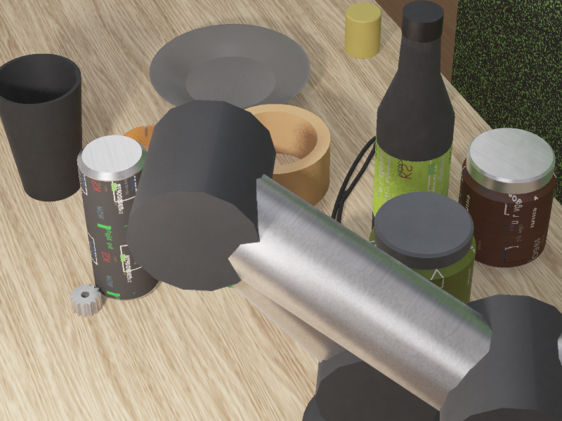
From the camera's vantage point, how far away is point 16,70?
3.678 ft

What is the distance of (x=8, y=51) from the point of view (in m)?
1.325

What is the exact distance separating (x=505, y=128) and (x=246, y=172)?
367 mm

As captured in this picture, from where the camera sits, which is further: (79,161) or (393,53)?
(393,53)

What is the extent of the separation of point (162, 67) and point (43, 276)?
28.5 centimetres

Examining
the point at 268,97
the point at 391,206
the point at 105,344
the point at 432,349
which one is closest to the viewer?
the point at 432,349

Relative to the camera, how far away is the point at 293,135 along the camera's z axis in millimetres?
1177

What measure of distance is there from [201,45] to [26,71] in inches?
9.18

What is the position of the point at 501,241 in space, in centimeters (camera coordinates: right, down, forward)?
(17.7, 2.5, 105.4)

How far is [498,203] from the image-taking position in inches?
40.54

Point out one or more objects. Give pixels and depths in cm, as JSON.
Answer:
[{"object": "jar", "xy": [508, 195], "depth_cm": 102.7}, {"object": "cylinder", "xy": [362, 30], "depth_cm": 128.5}]

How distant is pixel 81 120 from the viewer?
44.12 inches

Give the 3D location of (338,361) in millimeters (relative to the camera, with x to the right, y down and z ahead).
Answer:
(36, 94, 820)

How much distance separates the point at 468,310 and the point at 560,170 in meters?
0.984

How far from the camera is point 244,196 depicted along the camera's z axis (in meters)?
0.748

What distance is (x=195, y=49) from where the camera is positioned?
130.4 centimetres

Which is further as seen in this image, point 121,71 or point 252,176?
point 121,71

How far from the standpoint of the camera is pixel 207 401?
0.977 m
